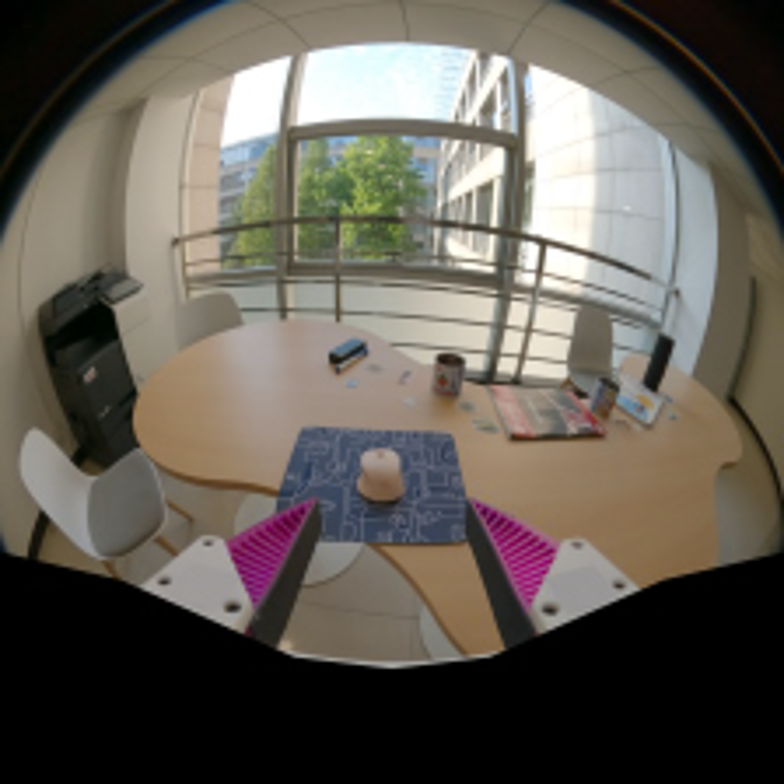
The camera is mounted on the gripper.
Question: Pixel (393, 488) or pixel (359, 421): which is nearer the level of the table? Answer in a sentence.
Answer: Pixel (359, 421) is lower.

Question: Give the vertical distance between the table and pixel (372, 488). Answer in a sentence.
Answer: It's 2.5cm up.

